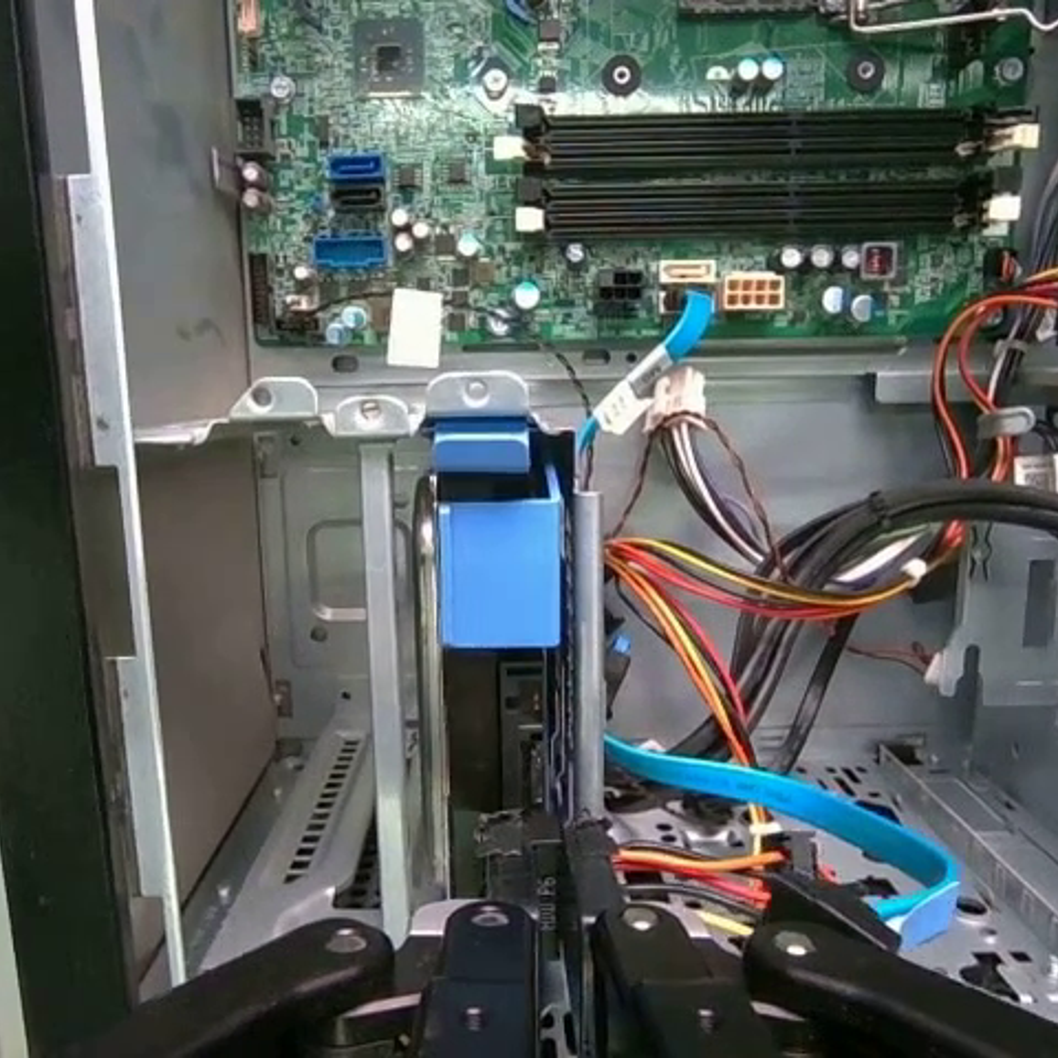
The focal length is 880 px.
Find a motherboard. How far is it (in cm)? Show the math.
Position in the image: (666, 155)
Endpoints: (241, 174), (1017, 174)
Apparent span = 1017 - 241 = 776 px
Real span ~ 23.3 cm
Depth = focal length * real span / apparent span = 880 * 23.3 / 776 = 26.4 cm
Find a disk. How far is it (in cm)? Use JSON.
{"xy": [501, 574], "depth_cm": 15.4}
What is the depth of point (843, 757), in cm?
32.0
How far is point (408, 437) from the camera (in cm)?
15.5
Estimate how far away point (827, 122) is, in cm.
26.8
